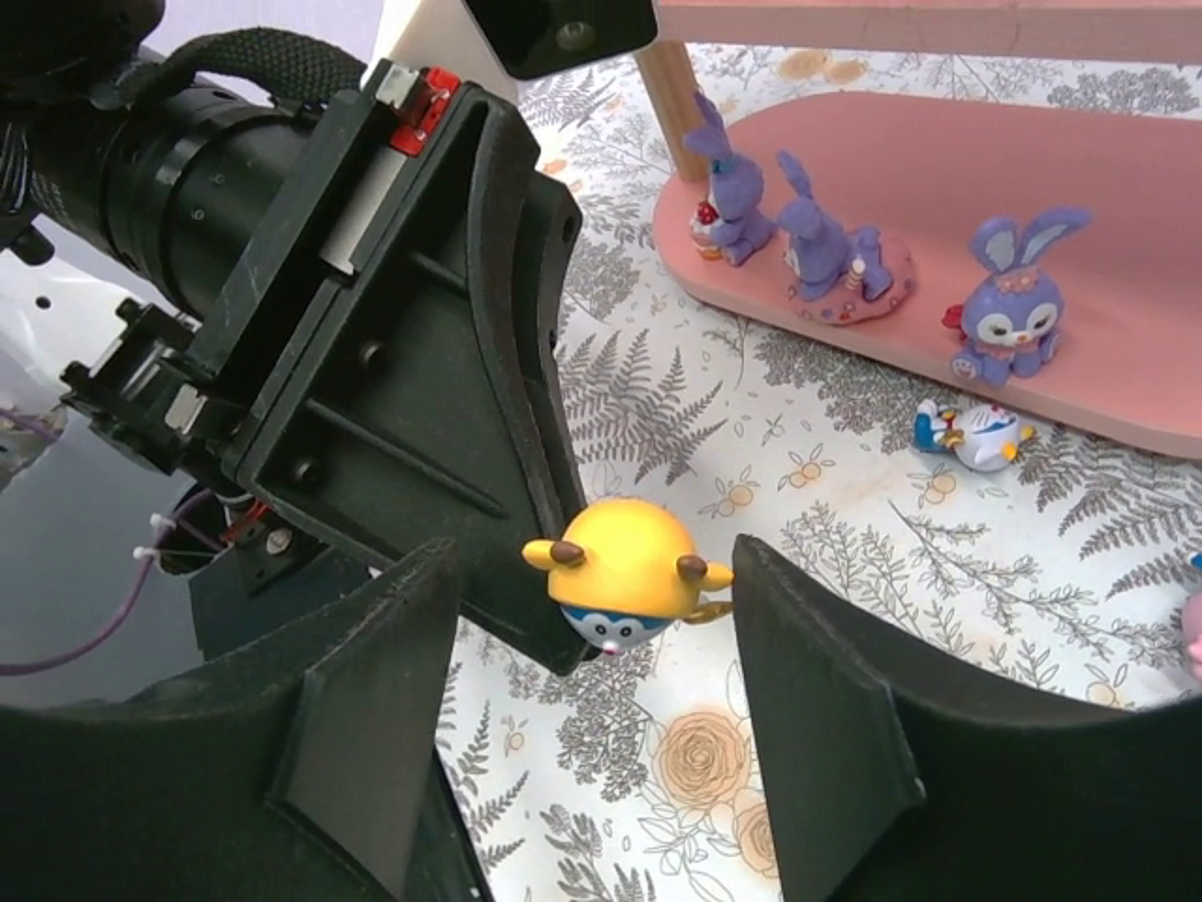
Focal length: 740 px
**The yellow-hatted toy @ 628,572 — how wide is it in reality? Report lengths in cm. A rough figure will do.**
3

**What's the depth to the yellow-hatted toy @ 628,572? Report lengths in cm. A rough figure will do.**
13

